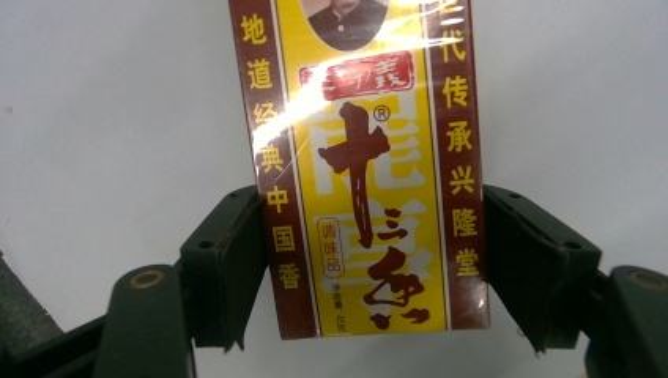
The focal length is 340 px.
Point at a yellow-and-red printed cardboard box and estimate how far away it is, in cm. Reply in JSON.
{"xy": [358, 74], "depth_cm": 7.5}
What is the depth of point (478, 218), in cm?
7.9
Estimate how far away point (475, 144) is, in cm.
7.5
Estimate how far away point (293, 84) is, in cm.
7.6
